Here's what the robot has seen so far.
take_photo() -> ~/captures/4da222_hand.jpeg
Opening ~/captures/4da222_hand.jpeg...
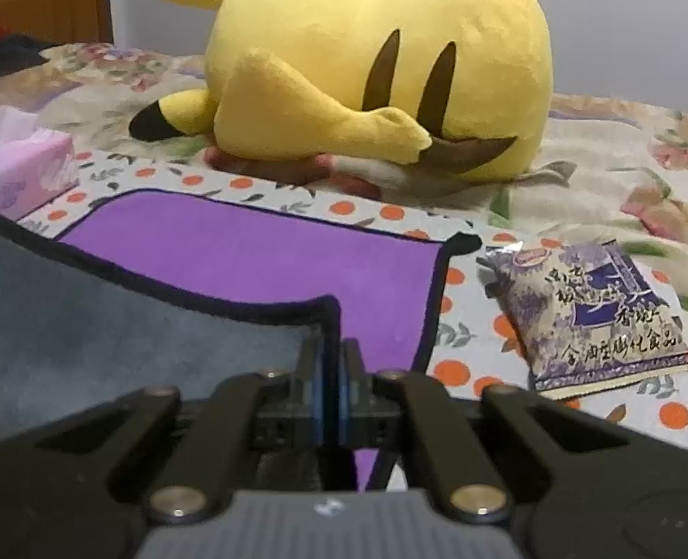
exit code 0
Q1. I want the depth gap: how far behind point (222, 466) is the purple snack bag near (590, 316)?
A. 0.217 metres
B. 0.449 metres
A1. A

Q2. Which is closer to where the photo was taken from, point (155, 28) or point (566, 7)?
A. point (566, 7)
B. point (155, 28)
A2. A

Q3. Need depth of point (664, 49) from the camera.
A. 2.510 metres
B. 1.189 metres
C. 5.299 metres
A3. B

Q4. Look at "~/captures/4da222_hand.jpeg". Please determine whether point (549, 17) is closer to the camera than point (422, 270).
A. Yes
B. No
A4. B

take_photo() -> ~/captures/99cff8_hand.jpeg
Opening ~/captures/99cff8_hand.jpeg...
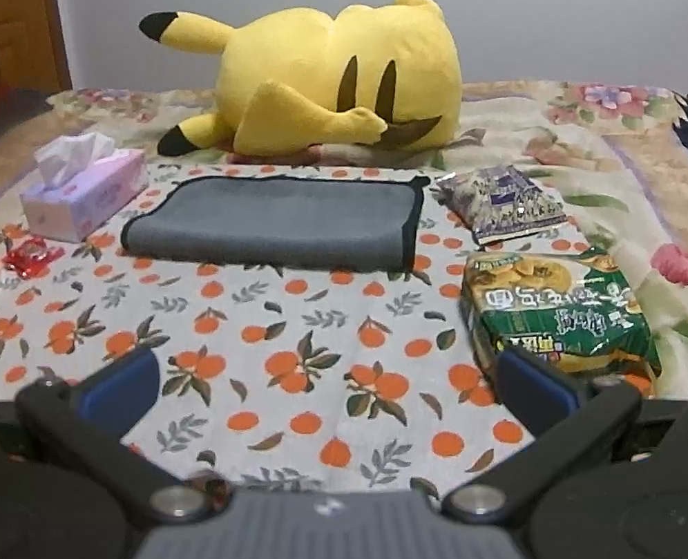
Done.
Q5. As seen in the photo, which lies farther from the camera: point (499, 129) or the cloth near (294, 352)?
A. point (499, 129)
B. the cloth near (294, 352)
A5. A

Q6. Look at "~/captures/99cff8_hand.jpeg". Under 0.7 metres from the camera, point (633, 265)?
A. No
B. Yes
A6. B

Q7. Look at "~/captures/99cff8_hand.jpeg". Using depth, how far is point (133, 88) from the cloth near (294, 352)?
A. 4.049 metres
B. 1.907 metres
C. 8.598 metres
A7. B

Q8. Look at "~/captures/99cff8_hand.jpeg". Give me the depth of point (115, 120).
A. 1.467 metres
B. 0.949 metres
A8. B

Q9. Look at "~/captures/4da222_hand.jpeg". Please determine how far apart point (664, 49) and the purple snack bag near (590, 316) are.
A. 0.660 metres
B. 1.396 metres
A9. B

